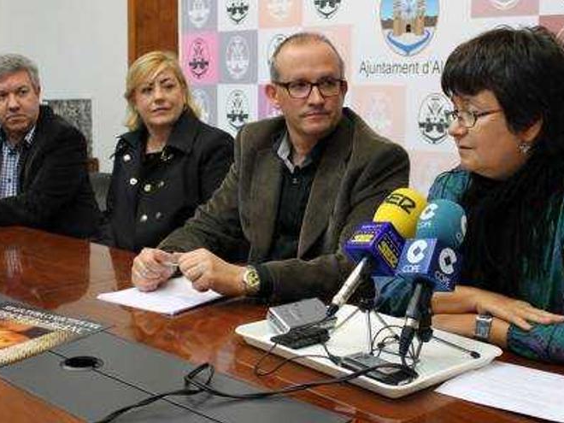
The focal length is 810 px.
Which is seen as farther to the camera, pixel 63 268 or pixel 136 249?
pixel 136 249

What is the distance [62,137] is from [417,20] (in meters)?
1.42

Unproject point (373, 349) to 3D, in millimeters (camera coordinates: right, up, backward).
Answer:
(159, -241, -1427)

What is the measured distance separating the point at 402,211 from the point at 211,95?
2.58 m

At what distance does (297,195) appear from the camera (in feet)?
7.41

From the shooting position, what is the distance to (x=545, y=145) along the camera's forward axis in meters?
1.64

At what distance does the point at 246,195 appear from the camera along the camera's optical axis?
2.34 m

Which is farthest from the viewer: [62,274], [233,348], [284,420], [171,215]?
[171,215]

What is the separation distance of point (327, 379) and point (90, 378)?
0.39 meters

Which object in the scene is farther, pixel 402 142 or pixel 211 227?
pixel 402 142

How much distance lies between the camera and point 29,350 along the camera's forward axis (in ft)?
4.87

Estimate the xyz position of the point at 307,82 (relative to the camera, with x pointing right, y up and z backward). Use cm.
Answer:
(7, 35, -218)

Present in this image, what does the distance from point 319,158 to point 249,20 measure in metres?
1.55

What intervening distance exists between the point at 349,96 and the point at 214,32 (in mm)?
923

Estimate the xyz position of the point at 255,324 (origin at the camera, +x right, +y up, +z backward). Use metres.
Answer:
(-0.05, -0.22, -1.59)

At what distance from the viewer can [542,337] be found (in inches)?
57.1

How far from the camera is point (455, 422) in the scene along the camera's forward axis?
1.18 metres

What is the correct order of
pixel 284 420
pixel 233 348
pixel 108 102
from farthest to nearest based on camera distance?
pixel 108 102, pixel 233 348, pixel 284 420

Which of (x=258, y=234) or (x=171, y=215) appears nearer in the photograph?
(x=258, y=234)

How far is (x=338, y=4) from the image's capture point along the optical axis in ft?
10.5

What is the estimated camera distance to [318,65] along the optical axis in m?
2.17

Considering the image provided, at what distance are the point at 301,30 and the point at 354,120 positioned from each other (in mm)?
1274

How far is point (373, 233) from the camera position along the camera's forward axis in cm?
127
